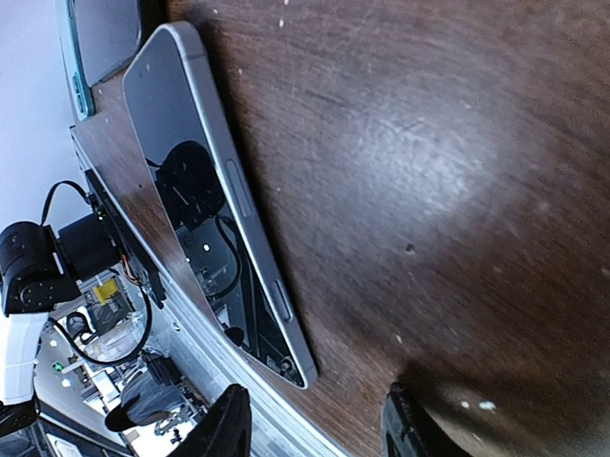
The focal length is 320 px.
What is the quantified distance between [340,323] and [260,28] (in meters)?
0.086

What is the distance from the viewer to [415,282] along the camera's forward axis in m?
0.070

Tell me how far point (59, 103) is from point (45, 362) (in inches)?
185.44

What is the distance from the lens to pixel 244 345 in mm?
152

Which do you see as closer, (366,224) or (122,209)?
(366,224)

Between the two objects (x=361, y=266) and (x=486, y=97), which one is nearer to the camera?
(x=486, y=97)

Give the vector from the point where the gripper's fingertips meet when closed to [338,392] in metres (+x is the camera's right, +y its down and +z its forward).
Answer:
(0.011, 0.015, 0.031)

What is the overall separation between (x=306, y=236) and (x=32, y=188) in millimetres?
532

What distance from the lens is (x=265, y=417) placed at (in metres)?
0.236

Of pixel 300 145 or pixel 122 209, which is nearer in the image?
pixel 300 145

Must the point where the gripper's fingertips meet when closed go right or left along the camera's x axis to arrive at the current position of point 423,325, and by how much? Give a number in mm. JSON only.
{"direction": "right", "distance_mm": 26}

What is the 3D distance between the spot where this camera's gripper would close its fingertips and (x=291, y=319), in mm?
30

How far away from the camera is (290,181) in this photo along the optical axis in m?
0.085

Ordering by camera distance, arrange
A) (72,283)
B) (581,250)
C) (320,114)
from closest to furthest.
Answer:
1. (581,250)
2. (320,114)
3. (72,283)

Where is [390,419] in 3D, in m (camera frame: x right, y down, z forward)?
(0.024, 0.057, 0.082)

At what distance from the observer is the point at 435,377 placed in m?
0.078

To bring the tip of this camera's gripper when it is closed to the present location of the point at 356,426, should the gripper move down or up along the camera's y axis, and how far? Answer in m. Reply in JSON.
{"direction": "down", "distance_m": 0.038}

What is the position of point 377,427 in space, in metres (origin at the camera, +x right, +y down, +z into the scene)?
(0.028, 0.084, 0.115)

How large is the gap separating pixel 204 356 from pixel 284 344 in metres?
0.192

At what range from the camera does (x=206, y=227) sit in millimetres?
114

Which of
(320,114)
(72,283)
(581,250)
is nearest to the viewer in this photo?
(581,250)

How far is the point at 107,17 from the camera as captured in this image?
0.109m

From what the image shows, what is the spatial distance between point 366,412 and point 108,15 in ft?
0.687

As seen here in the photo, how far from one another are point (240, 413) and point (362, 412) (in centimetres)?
5.7

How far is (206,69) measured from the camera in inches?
3.14

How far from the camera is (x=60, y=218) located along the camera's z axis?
0.440 meters

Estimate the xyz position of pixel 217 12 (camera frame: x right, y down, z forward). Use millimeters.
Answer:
(-25, -59, 73)
